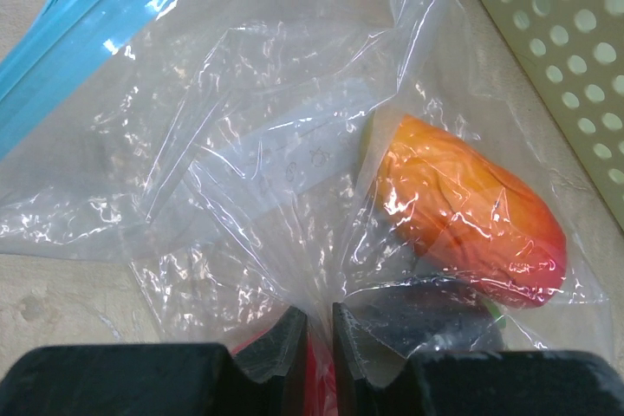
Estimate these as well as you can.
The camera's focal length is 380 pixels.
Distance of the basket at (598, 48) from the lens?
0.146 m

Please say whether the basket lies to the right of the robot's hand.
yes

